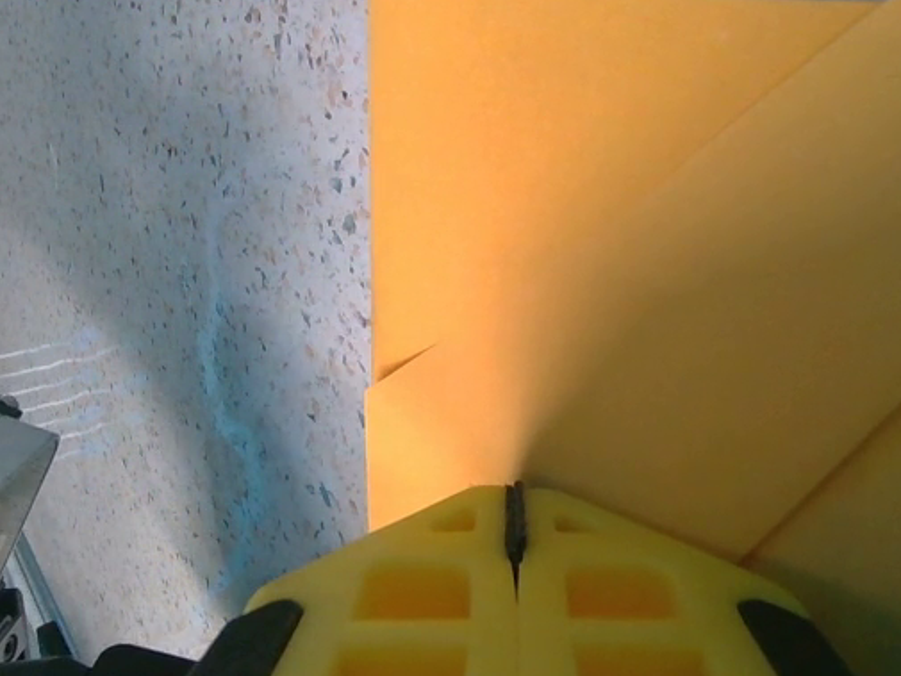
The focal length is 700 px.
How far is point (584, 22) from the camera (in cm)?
7.4
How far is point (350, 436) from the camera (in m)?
0.128
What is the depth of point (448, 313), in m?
0.097
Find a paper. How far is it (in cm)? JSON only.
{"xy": [678, 370], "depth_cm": 7.3}
